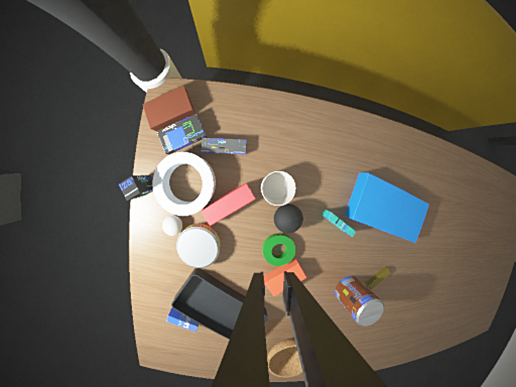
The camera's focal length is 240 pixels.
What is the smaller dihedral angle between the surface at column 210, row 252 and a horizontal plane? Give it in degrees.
1
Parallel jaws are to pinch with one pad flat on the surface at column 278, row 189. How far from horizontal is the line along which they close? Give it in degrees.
90
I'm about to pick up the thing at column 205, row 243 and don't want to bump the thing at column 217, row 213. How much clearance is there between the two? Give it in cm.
1
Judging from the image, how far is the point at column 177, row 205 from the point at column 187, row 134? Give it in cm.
13
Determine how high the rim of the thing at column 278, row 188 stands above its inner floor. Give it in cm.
4
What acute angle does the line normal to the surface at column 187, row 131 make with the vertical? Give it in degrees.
0
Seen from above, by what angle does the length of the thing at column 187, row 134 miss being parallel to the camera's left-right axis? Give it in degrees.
23
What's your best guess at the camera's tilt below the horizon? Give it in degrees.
83
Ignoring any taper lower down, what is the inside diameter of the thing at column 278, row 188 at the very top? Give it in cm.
6
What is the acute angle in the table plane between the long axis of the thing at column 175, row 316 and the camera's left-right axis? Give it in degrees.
23
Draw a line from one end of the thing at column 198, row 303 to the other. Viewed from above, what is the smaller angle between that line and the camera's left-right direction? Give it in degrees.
36
